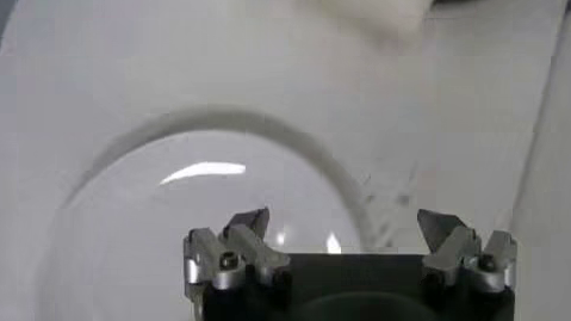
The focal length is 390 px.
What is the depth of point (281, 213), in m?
0.425
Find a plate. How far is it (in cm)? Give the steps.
Pixel: (200, 176)
Edges: (37, 314), (312, 164)
Size in pixels = √((312 − 37)² + (314 − 164)²) = 313 px
Physical size ≈ 30.4 cm
Distance from the camera = focal length × physical size / size in pixels = 390 × 30.4 / 313 = 37.9 cm
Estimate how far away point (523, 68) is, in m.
0.495
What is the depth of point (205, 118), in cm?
41.2
